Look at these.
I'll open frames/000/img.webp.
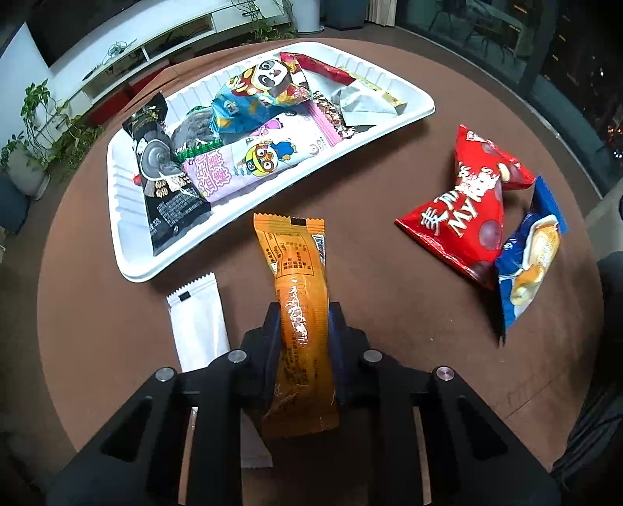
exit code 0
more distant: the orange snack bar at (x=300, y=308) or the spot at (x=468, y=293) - the spot at (x=468, y=293)
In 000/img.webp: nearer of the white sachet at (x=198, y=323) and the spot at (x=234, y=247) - the white sachet at (x=198, y=323)
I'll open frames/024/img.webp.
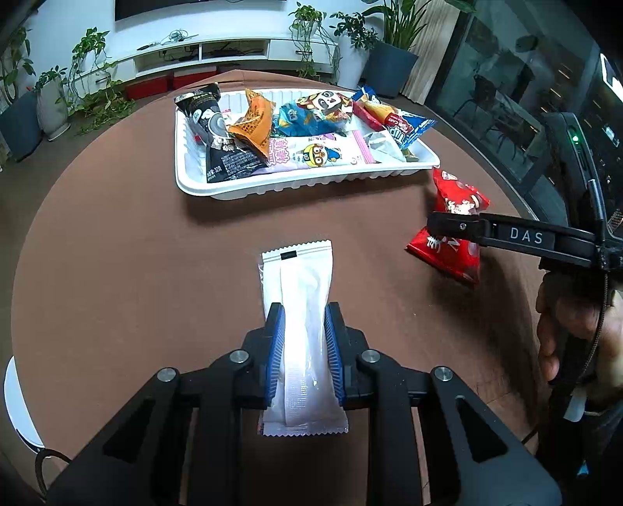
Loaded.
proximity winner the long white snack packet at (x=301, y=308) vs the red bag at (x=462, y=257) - the long white snack packet
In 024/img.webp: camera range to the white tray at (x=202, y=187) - 5.6 inches
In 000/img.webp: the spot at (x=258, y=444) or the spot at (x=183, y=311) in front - the spot at (x=258, y=444)
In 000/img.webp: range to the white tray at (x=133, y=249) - 5.1 inches
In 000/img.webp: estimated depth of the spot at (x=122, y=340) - 5.0 inches
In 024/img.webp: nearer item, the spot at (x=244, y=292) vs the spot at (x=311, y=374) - the spot at (x=311, y=374)
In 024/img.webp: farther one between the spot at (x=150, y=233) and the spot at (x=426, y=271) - the spot at (x=426, y=271)
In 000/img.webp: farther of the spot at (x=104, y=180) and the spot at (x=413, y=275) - the spot at (x=104, y=180)
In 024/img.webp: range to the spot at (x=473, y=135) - 70.6 inches
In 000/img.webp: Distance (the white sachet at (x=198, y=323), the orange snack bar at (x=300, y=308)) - 2.5 inches
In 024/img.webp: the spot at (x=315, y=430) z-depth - 3.6 inches
